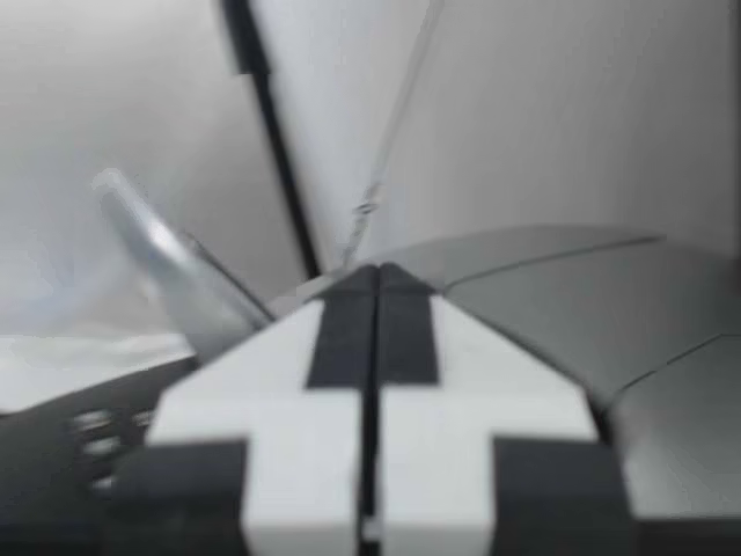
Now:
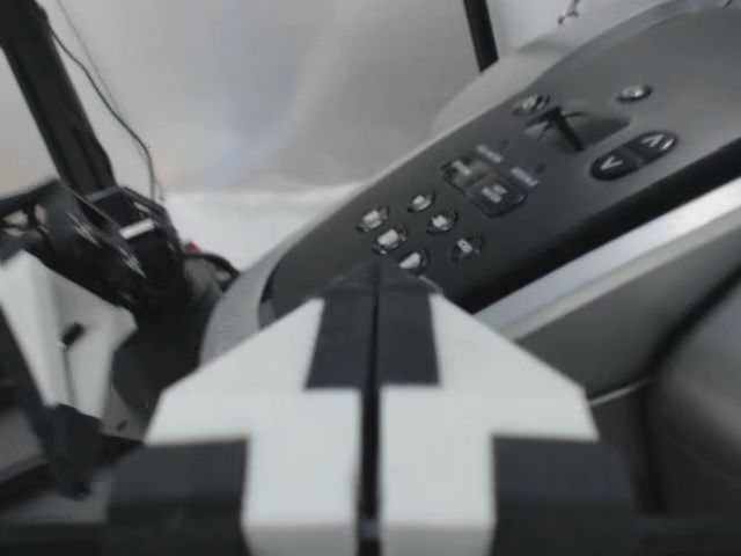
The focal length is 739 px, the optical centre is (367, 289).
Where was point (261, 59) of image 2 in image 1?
[76, 208]
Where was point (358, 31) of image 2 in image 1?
[177, 188]
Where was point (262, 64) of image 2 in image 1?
[77, 212]
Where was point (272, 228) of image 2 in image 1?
[82, 378]
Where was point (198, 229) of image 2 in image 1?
[0, 376]
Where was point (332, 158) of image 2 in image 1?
[150, 305]
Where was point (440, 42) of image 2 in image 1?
[259, 203]
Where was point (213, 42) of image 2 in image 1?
[25, 189]
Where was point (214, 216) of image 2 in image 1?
[20, 361]
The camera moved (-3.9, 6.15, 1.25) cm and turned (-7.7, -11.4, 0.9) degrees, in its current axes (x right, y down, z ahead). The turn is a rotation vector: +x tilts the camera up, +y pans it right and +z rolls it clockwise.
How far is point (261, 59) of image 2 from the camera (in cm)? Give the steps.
Same point in image 1: (76, 208)
Lens distortion: small
With the camera's turn undone = (76, 208) rotated by (7.7, 11.4, -0.9) degrees = (229, 116)
Disparity in y = 116 - 59 = 57 px
Pixels from centre = 116 - 289 = -173 px
Depth = (focal length * move down - pixels from centre * move ahead) / disparity = (739 * 6.15 - (-173) * 1.25) / 57 = (4544.85 - (-216.25)) / 57 = 4761.1 / 57 = 83.5 cm
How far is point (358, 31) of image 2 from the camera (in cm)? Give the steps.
Same point in image 1: (177, 188)
Lens distortion: small
With the camera's turn undone = (177, 188) rotated by (7.7, 11.4, -0.9) degrees = (323, 91)
Disparity in y = 91 - 31 = 60 px
Pixels from centre = 91 - 289 = -198 px
Depth = (focal length * move down - pixels from centre * move ahead) / disparity = (739 * 6.15 - (-198) * 1.25) / 60 = (4544.85 - (-247.5)) / 60 = 4792.35 / 60 = 79.9 cm
